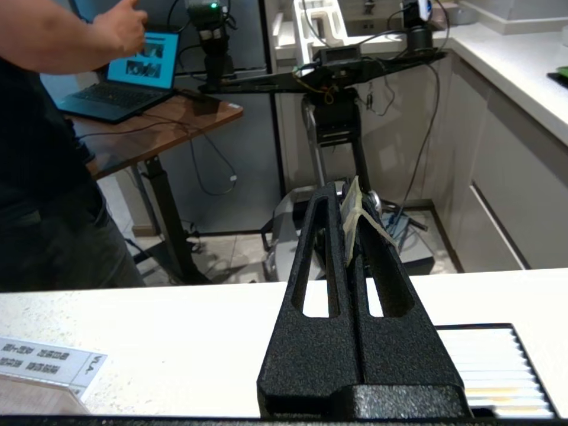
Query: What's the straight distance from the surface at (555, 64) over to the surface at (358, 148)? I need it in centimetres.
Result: 60.0 centimetres
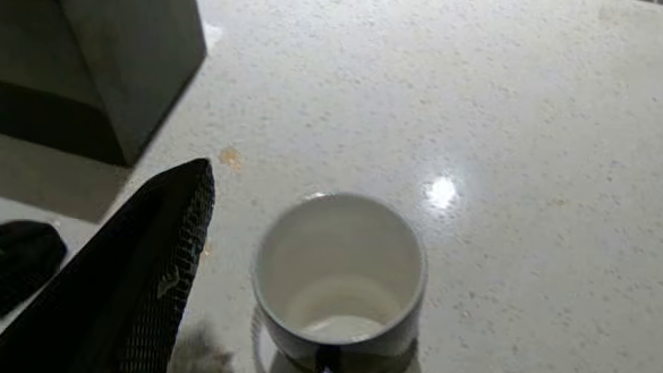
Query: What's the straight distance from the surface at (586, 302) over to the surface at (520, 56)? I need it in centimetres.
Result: 23.2 centimetres
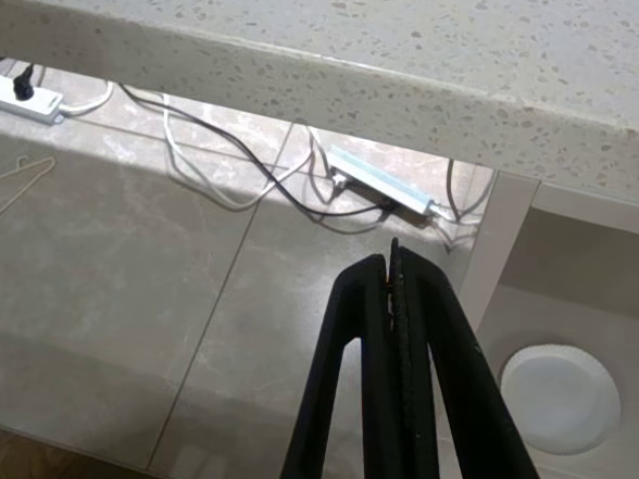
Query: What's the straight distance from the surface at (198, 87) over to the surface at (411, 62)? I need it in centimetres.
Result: 8.9 centimetres
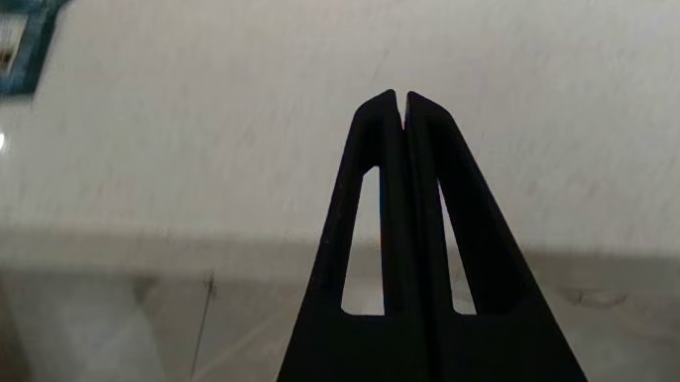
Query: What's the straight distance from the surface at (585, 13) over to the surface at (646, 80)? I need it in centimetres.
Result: 7.7 centimetres
